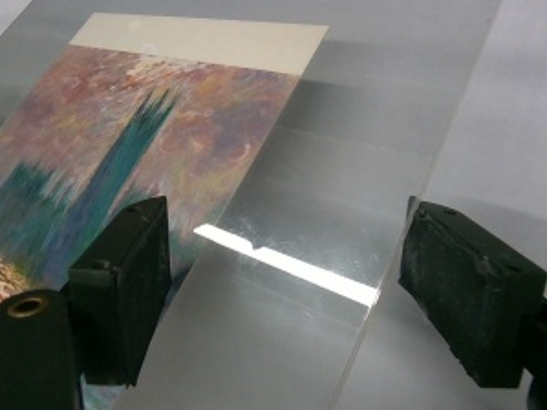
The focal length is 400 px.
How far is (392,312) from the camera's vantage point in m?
0.123

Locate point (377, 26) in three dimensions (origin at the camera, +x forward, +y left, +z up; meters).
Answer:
(0.156, -0.040, 0.070)

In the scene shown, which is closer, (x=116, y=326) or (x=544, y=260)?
(x=116, y=326)

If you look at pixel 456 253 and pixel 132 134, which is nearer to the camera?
pixel 456 253

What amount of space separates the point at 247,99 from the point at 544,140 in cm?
9.0

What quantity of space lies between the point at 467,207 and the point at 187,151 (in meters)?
0.086

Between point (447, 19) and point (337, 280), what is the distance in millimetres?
102

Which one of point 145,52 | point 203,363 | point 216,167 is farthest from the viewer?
point 145,52

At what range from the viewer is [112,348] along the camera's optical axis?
2.62 inches

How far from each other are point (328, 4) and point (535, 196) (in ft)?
0.363

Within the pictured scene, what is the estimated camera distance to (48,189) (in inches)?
5.53

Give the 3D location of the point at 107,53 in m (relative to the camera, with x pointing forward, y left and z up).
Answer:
(0.170, 0.073, 0.067)

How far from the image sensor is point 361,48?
0.512ft

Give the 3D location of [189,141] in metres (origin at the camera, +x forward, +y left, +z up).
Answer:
(0.121, 0.026, 0.019)

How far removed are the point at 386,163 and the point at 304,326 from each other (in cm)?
6.1

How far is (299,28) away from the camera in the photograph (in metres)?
0.138

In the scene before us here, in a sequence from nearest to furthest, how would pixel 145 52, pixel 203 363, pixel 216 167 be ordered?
pixel 216 167 < pixel 203 363 < pixel 145 52

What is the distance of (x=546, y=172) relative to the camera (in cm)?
11.9

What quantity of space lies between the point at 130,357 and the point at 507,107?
0.129 metres

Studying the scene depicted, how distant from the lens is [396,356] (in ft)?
0.391

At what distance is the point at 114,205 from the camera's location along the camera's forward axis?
11.1 cm

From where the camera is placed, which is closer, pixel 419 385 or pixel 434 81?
pixel 419 385

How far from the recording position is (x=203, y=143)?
117 millimetres
